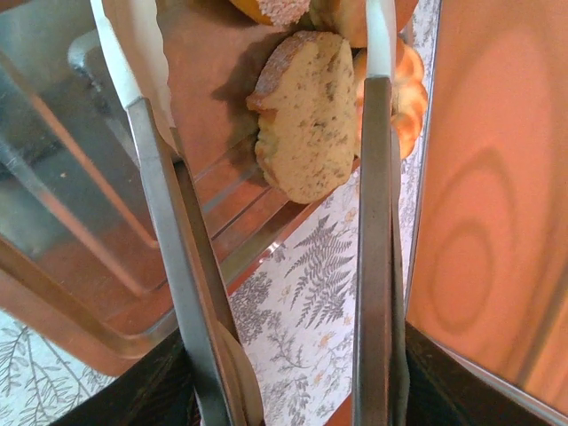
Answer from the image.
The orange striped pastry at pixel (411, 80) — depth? About 29.8 centimetres.
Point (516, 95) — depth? About 37.4 centimetres.
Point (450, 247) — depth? About 51.8 centimetres.
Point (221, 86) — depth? About 20.0 centimetres.
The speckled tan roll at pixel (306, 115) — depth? About 22.3 centimetres.
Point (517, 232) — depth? About 43.9 centimetres.
